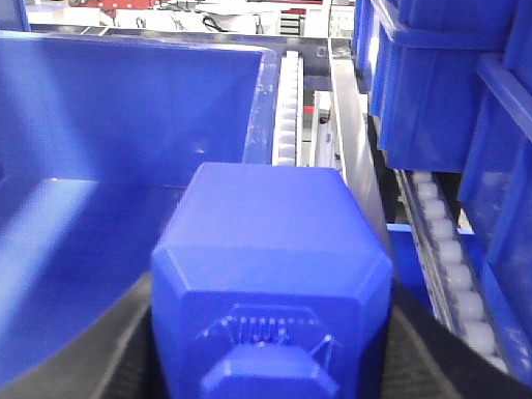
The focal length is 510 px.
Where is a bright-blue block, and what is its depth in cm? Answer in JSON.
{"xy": [270, 262], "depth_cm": 8.8}
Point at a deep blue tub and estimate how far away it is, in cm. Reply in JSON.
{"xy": [95, 106], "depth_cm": 55.2}
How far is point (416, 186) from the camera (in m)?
0.645
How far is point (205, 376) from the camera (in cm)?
8.5
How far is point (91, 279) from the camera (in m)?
0.477
